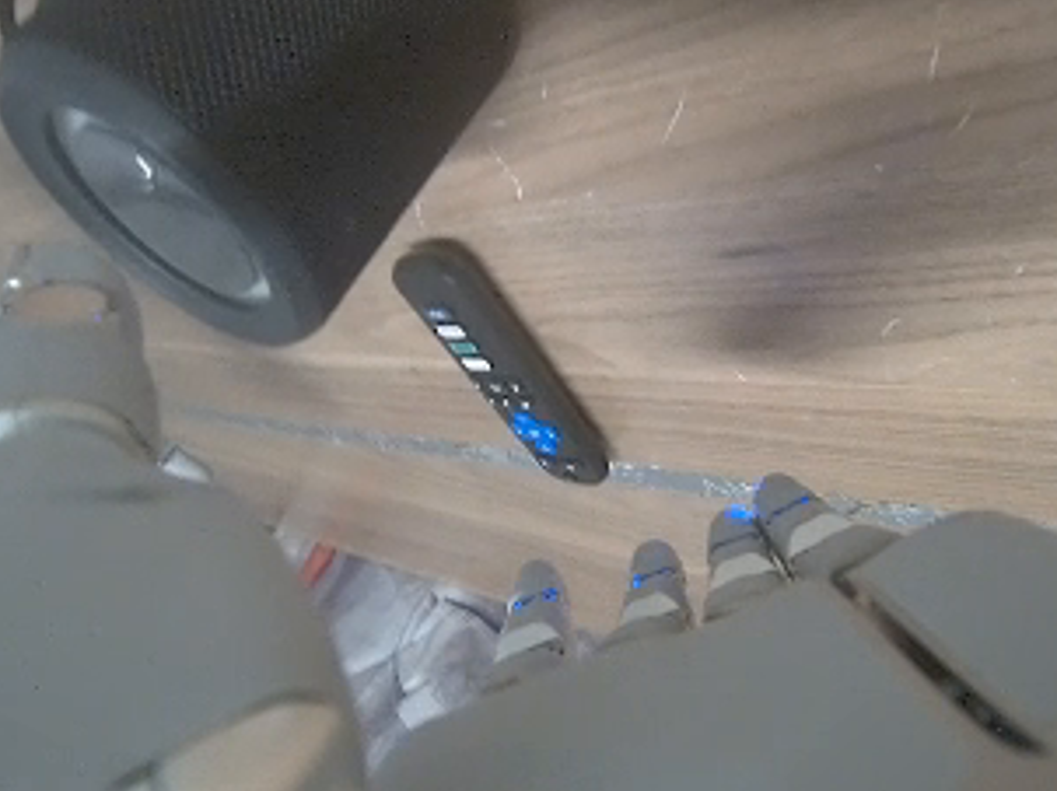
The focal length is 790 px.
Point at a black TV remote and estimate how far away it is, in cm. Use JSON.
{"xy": [446, 285], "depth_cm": 30.5}
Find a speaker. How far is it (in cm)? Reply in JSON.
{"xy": [250, 71], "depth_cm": 15.9}
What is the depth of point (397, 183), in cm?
18.9
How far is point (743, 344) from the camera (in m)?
0.279
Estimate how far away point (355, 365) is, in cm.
45.7
